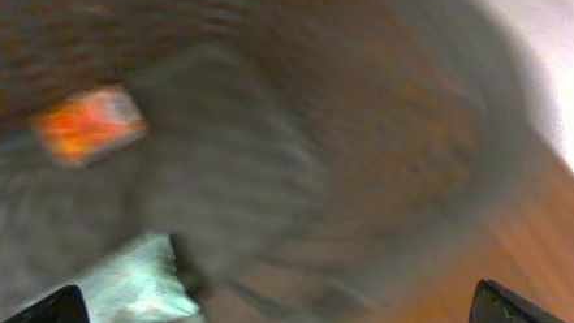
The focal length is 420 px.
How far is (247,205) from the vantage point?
0.42 metres

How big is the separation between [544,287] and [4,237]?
0.58 metres

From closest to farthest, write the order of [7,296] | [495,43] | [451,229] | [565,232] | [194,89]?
[451,229]
[495,43]
[7,296]
[194,89]
[565,232]

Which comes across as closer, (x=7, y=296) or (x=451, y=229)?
(x=451, y=229)

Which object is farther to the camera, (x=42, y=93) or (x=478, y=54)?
(x=42, y=93)

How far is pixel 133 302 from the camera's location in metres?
0.35

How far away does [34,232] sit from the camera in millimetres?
383

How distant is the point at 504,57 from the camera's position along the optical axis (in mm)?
227

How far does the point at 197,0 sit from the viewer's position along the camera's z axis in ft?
1.27

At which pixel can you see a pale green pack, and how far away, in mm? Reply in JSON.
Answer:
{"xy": [132, 293], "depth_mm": 355}

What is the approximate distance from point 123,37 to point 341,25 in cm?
19.1

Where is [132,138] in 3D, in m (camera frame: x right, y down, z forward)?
(-0.154, -0.023, 0.418)

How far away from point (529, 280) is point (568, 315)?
0.199 feet

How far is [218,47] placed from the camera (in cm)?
45.3

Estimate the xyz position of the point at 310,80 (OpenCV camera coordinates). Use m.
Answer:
(0.022, -0.077, 0.398)

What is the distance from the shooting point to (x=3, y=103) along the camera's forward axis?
1.149ft

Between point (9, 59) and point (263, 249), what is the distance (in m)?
0.27

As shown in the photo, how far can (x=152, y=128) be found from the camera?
16.75 inches
